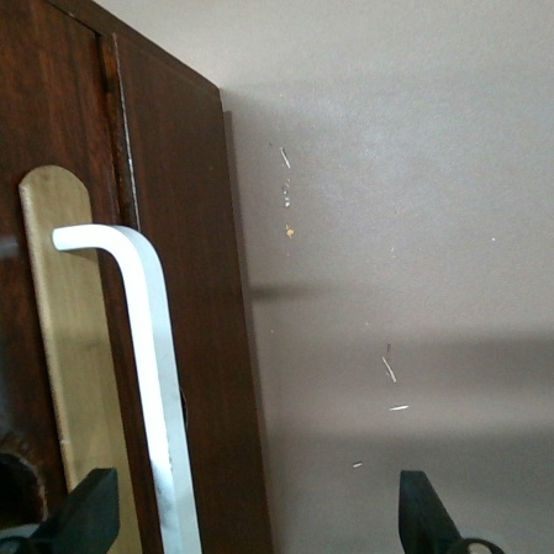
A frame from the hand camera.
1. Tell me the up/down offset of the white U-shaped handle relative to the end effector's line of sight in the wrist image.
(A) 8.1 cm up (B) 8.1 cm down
A
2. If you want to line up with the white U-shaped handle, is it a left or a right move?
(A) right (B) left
B
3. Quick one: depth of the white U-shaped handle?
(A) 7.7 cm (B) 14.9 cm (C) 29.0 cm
B
